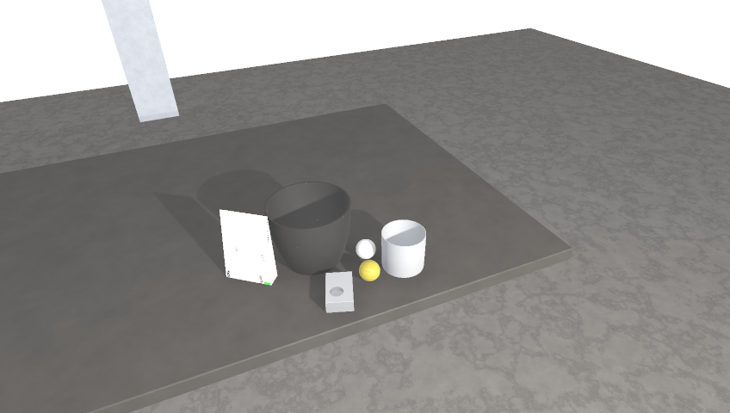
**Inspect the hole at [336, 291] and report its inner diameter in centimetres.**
Approximately 2.4 centimeters.

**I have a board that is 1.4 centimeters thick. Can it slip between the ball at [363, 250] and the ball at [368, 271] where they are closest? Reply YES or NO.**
YES.

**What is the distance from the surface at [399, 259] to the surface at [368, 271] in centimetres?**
Approximately 6.1 centimeters.

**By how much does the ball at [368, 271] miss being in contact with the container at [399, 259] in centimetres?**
Approximately 1.6 centimeters.

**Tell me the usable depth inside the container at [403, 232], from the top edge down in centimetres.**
Approximately 7.4 centimeters.

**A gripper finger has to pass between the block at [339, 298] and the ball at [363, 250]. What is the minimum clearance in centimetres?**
Approximately 5.5 centimeters.

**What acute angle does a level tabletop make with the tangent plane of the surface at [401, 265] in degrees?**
Approximately 89 degrees.

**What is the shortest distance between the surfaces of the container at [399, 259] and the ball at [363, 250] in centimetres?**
Approximately 1.5 centimeters.

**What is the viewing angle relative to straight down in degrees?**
Approximately 56 degrees.

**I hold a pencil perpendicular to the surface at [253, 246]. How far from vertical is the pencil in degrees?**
Approximately 79 degrees.

